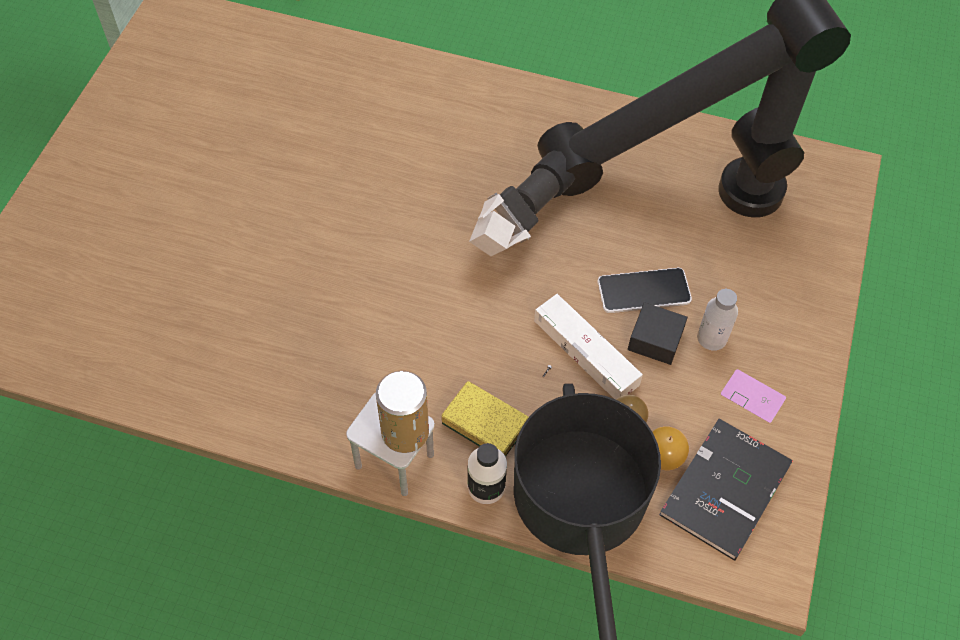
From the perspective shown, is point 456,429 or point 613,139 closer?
point 456,429

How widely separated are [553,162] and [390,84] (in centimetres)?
38.8

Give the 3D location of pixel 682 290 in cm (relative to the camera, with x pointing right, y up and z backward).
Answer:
(32.5, 4.7, -180.6)

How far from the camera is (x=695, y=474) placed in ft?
5.352

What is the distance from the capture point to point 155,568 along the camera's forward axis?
237.7 centimetres

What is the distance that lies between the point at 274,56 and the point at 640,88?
1328 millimetres

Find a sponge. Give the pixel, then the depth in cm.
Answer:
(483,418), 166.1 cm

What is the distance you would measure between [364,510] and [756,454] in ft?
3.475

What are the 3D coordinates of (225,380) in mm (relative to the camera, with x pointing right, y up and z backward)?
(-389, -93, -1721)

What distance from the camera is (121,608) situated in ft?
7.651

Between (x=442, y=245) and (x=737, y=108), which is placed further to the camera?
(x=737, y=108)

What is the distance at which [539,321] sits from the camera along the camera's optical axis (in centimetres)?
176.5

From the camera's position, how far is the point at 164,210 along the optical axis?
6.196 feet

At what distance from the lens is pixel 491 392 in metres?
1.715

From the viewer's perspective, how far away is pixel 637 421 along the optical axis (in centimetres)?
157.7

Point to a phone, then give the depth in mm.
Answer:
[644,290], 1805 mm

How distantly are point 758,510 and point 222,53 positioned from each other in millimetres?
1253

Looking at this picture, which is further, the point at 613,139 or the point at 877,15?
the point at 877,15

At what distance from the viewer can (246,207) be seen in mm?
1894
